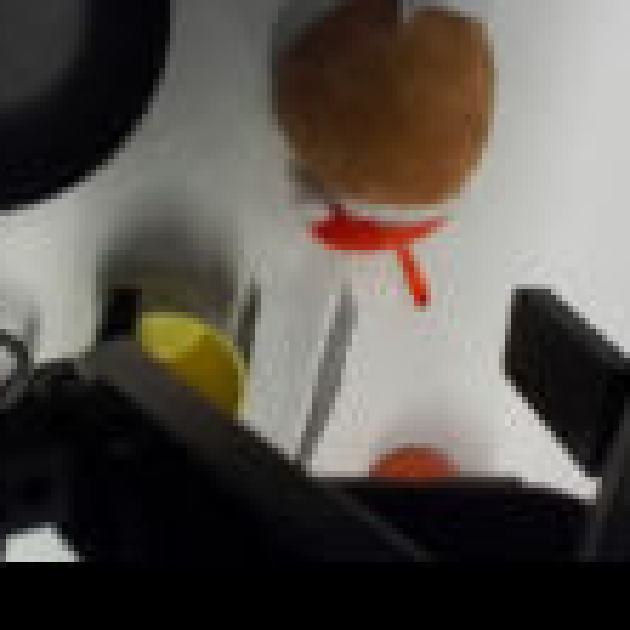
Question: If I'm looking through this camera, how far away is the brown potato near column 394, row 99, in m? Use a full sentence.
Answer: The z-distance from the camera to the brown potato near column 394, row 99 is 0.282 m.

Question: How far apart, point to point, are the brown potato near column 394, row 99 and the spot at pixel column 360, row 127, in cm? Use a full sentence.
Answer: Measured point to point, the brown potato near column 394, row 99 and the spot at pixel column 360, row 127 are 1.8 cm apart.

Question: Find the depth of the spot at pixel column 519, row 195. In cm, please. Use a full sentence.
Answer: The depth of the spot at pixel column 519, row 195 is 40.0 cm.

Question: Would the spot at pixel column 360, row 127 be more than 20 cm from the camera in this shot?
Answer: Yep

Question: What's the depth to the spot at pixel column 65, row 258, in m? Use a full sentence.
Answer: Relative to the camera, the spot at pixel column 65, row 258 sits at a depth of 0.357 m.

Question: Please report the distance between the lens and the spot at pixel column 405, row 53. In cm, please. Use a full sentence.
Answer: The spot at pixel column 405, row 53 has a depth from the camera of 27.6 cm.

